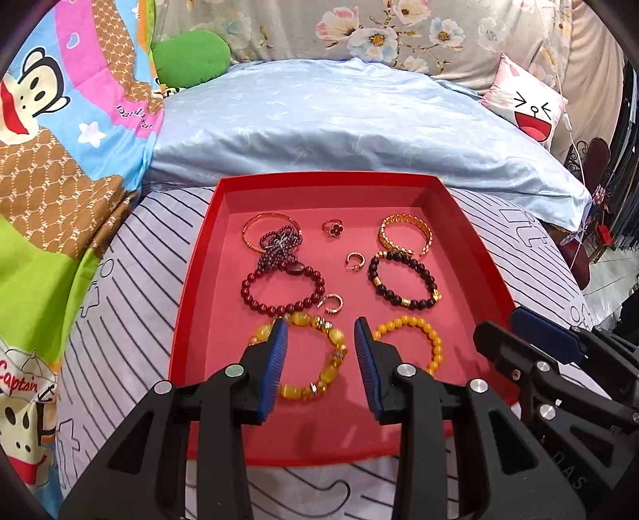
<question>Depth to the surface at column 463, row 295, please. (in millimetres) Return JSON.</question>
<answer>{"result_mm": 204}</answer>
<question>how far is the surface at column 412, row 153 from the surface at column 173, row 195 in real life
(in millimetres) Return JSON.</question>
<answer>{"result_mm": 371}</answer>
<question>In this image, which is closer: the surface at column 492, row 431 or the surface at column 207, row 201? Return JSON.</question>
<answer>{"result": "surface at column 492, row 431"}</answer>
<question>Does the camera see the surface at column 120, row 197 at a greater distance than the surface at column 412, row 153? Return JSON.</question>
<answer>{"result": false}</answer>
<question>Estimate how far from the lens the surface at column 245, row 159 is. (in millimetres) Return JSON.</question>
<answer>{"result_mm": 354}</answer>
